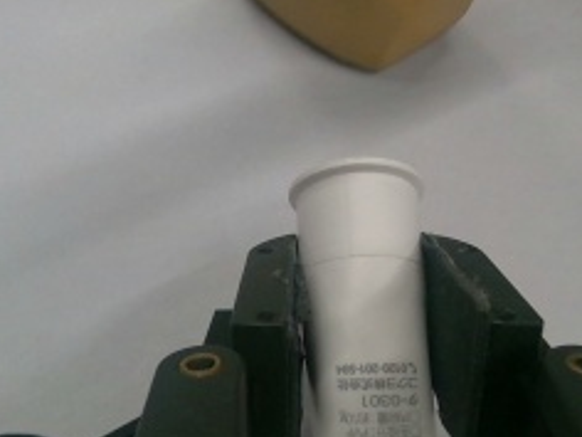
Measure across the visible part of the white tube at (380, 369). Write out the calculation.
Actual size: about 1.9 cm
Opposite edges: (317, 374), (427, 366)
Size in pixels = sqrt((427 - 317)^2 + (374 - 366)^2) = 110 px
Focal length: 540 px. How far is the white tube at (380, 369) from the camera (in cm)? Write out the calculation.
Distance = focal length * actual size / size in pixels = 540 * 1.9 / 110 = 9.3 cm
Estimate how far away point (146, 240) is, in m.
0.13
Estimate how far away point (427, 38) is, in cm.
17.4
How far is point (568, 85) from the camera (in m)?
0.19
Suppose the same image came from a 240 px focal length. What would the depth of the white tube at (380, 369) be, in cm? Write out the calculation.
Distance = focal length * actual size / size in pixels = 240 * 1.9 / 110 = 4.1 cm
